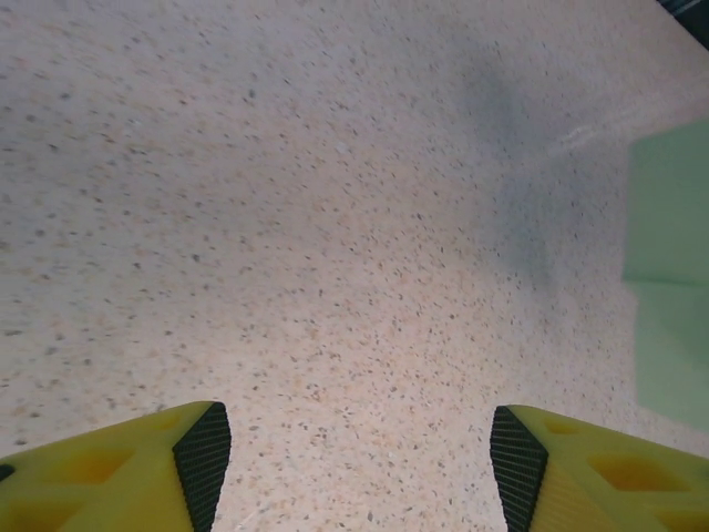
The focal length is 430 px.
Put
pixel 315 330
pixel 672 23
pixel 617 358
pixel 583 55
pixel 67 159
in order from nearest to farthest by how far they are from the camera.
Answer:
pixel 67 159 → pixel 315 330 → pixel 617 358 → pixel 583 55 → pixel 672 23

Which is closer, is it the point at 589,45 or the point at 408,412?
the point at 408,412

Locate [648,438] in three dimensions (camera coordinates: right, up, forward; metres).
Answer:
(0.283, -0.166, 0.410)

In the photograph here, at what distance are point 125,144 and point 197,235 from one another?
0.06 m

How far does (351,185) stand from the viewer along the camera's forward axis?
0.28 meters

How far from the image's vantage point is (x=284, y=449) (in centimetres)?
22.8

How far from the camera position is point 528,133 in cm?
39.5

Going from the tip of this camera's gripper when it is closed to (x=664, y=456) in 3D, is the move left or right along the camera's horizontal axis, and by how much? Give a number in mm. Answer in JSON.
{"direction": "right", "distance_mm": 47}

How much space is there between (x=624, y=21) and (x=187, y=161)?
1.962ft

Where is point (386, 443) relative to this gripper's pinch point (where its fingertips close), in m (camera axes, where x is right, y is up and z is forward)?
(0.018, -0.074, 0.168)

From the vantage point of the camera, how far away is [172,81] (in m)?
0.23

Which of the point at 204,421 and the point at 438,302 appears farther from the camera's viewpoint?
the point at 438,302

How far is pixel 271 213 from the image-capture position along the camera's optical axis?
249 millimetres

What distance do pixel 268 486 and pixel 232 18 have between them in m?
0.27

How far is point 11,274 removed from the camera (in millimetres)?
181

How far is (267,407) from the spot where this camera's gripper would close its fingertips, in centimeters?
14.8

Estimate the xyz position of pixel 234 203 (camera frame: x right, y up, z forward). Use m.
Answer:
(-0.066, 0.034, 0.238)

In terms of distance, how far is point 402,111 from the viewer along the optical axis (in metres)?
0.32

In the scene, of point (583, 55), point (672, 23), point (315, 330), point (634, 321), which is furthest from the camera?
point (672, 23)

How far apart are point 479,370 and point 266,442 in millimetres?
162

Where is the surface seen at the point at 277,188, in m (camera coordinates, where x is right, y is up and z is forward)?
(-0.045, 0.045, 0.253)

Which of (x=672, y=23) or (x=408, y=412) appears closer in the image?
(x=408, y=412)

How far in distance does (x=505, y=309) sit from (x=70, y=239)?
0.29 metres

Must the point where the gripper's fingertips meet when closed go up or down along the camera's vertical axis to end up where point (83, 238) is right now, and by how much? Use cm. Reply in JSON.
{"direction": "up", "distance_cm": 4.6}

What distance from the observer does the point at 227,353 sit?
222 millimetres

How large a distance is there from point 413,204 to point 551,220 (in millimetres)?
159

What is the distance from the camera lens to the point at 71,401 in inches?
7.26
